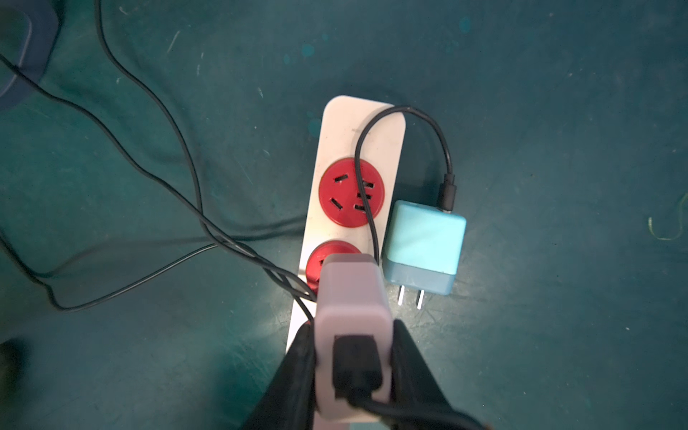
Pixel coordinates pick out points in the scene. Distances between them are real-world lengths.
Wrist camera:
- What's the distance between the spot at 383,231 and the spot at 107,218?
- 0.206 meters.
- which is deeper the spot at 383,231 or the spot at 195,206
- The spot at 195,206.
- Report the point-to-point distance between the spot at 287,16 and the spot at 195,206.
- 0.137 meters.
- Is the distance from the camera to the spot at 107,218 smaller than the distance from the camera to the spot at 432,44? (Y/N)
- N.
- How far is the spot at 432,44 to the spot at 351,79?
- 0.055 meters.
